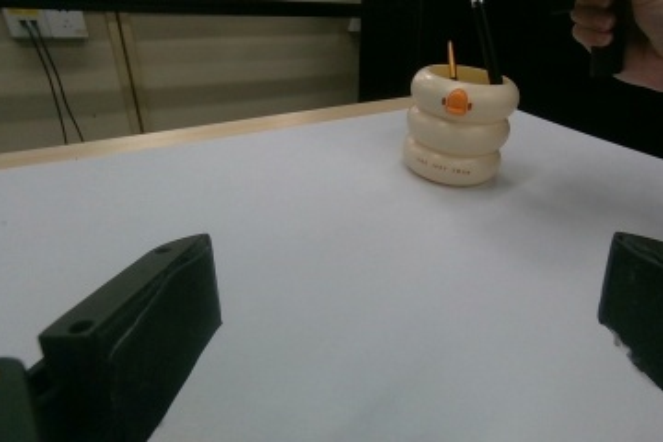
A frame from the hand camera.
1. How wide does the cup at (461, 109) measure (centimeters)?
9.8 cm or so.
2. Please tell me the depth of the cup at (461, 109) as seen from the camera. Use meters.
Depth: 0.345 m.
